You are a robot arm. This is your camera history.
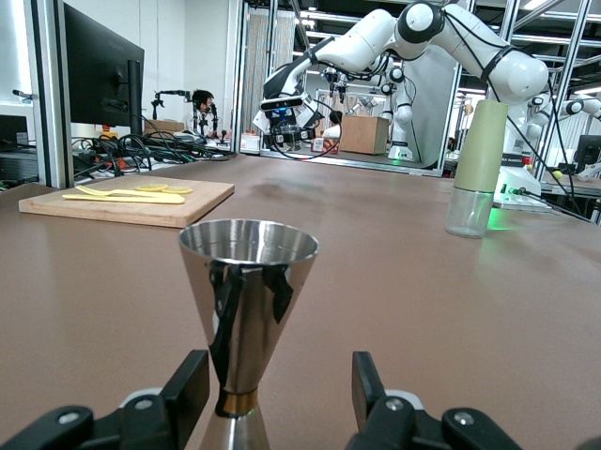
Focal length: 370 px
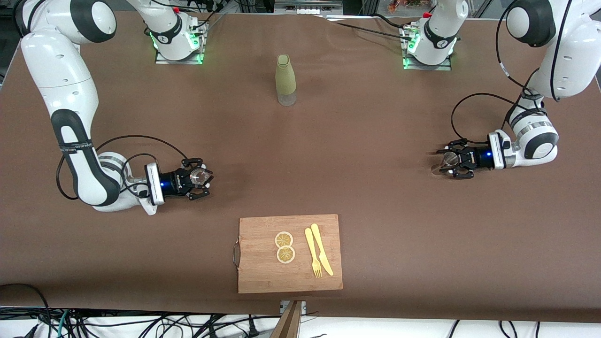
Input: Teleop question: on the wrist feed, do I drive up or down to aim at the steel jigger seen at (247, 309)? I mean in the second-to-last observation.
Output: Up.
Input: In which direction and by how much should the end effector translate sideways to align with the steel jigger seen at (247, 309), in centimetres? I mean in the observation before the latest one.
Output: 0.6 centimetres to the left.
